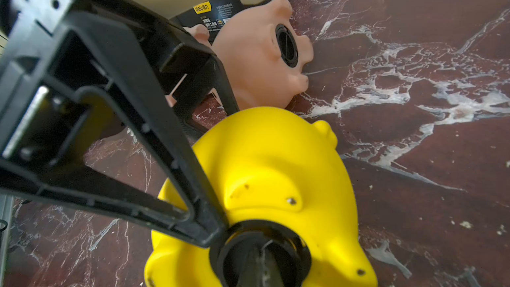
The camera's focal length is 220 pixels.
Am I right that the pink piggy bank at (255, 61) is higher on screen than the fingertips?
Yes
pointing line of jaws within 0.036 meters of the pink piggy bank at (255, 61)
No
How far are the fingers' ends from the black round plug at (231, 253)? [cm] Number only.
1.3
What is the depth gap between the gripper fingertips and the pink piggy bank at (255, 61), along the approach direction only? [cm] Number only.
14.9
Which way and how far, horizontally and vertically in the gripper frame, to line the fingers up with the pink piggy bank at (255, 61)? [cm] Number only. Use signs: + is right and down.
-0.5, -5.1
